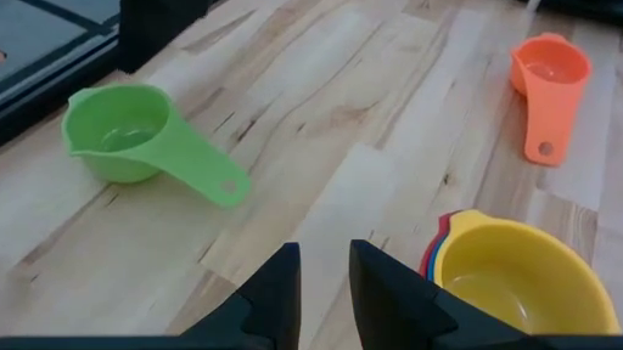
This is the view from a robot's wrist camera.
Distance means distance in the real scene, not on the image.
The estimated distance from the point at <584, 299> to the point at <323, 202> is 0.155 metres.
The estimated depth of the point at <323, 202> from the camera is 0.278 metres.
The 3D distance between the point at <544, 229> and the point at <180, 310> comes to 0.245 metres.
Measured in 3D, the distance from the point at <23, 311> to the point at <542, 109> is 0.391 metres.
